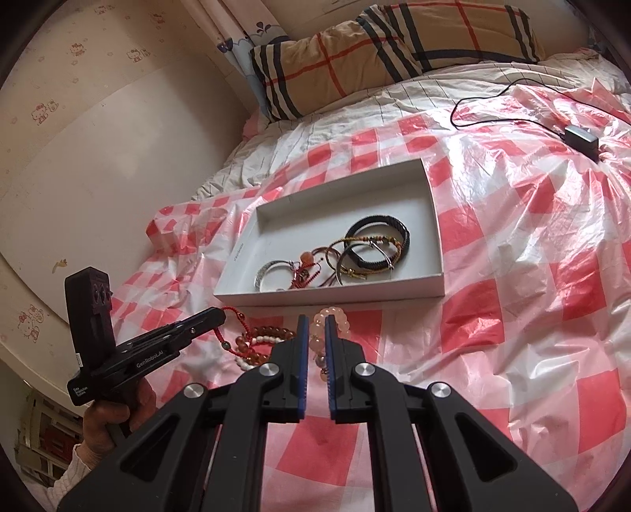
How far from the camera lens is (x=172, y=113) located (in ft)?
2.55

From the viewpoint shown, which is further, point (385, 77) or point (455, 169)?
point (385, 77)

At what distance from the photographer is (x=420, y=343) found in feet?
0.59

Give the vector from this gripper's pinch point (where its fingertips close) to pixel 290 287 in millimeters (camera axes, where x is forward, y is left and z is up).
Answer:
(168, 33, 8)

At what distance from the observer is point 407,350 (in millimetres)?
181

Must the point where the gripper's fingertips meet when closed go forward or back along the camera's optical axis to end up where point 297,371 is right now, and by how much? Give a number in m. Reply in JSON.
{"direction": "back", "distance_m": 0.052}

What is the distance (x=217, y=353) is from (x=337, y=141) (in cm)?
50.4

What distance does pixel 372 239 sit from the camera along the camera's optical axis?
274 mm

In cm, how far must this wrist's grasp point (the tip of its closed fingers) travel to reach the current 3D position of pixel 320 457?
10.2

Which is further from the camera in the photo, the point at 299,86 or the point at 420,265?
the point at 299,86

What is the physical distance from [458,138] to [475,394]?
36.1 cm

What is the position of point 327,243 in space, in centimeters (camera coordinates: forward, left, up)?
(31.8, -1.4, 2.7)

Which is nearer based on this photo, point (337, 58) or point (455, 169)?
point (455, 169)

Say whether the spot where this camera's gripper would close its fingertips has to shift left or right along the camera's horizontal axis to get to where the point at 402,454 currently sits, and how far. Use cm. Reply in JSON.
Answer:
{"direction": "right", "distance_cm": 1.9}

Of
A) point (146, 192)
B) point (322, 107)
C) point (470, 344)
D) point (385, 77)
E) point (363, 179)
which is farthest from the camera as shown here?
point (322, 107)

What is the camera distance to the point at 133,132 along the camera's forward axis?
25.20 inches

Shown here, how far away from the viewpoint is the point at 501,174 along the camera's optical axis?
0.21 m

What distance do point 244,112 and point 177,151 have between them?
1.656ft

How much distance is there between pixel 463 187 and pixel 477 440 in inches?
11.02

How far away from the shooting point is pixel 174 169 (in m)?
0.82

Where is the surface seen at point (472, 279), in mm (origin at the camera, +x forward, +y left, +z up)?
(178, -134, -13)

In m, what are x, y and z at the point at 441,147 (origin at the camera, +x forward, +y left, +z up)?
(0.314, -0.197, 0.183)

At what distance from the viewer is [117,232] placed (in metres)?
0.63

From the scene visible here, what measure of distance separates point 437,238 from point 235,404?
0.24 metres

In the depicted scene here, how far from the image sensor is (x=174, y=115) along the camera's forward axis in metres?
0.79

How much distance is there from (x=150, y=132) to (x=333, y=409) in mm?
1099

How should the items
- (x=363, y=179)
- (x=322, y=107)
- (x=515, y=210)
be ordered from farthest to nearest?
1. (x=322, y=107)
2. (x=363, y=179)
3. (x=515, y=210)
